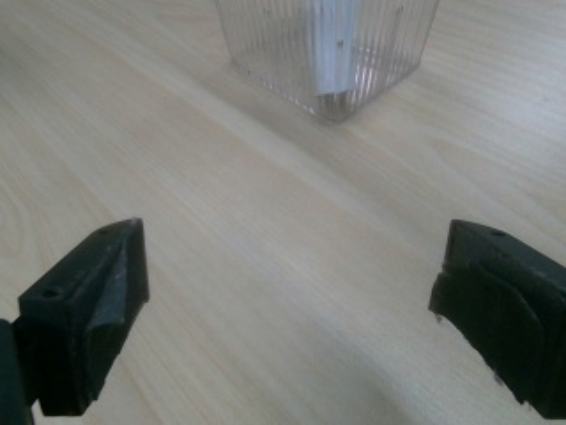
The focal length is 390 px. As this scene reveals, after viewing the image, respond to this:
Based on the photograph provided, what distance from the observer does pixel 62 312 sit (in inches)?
2.41

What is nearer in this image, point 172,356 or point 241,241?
point 172,356

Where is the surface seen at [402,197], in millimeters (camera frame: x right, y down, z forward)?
(57, -7, 190)

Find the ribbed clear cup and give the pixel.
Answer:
(299, 68)

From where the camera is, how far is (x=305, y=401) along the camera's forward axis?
0.463 ft

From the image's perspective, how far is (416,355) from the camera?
14.9cm

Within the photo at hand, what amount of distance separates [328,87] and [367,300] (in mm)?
109

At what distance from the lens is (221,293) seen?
16.6 centimetres

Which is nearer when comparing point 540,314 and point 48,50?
point 540,314

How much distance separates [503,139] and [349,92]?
0.274 ft

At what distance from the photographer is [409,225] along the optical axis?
0.181m

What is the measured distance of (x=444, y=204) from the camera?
186 millimetres

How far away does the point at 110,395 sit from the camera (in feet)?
0.472

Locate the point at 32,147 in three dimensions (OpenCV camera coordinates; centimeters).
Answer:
(-15.5, -4.0, 22.7)

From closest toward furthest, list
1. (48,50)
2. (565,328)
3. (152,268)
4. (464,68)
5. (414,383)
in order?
(565,328) → (414,383) → (152,268) → (464,68) → (48,50)

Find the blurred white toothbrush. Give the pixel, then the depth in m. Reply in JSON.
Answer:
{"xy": [331, 39], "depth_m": 0.177}

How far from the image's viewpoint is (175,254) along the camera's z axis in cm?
17.8

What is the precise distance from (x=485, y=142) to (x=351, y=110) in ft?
0.234
